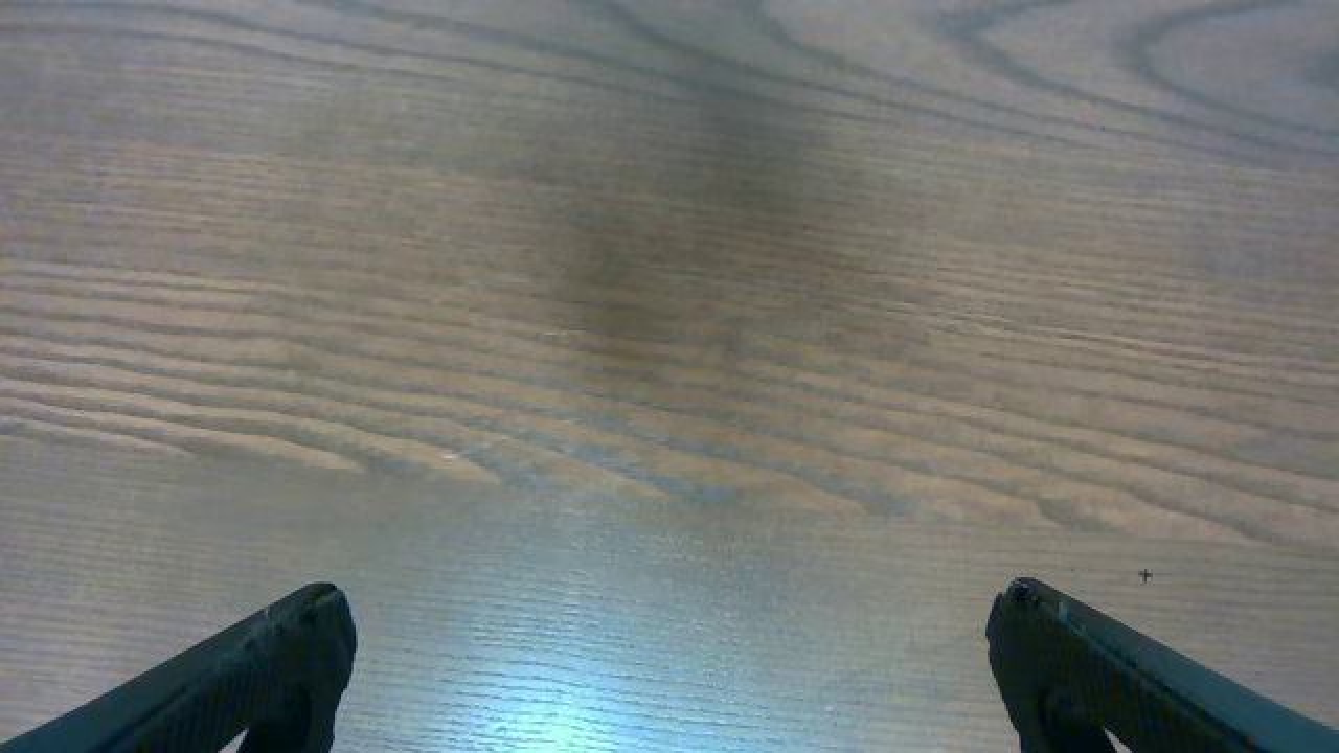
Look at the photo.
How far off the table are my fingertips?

Roughly 20.5 centimeters

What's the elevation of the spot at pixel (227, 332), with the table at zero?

Roughly 0.0 centimeters

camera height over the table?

Roughly 30.4 centimeters

